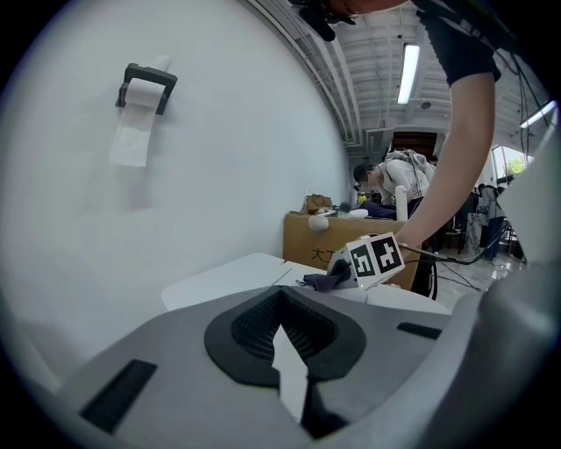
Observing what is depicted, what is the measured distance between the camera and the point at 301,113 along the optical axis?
1.036 meters

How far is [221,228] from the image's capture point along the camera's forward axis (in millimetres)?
526

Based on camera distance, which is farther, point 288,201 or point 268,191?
point 288,201

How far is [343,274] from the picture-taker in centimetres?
30.5

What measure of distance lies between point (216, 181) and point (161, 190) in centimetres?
21.1

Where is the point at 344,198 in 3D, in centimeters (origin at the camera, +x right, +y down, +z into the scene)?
(139.5, -52.9, 273.6)

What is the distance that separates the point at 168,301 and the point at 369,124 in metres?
4.181

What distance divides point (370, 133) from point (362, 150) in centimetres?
83.1

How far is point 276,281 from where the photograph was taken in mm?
350

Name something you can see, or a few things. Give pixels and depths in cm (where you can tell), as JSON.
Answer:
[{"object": "toilet paper holder", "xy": [156, 74]}, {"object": "cloth", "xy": [320, 281], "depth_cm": 30.2}]

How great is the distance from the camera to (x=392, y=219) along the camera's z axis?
0.660 meters

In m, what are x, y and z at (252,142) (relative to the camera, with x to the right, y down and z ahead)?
(-0.145, -0.417, 0.620)

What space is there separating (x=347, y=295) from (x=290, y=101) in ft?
4.346

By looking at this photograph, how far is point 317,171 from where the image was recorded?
138.1 centimetres

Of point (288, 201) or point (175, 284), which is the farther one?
point (288, 201)

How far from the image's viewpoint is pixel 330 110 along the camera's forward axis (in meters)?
1.890

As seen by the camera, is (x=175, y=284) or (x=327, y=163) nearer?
(x=175, y=284)

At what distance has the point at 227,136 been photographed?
0.496m
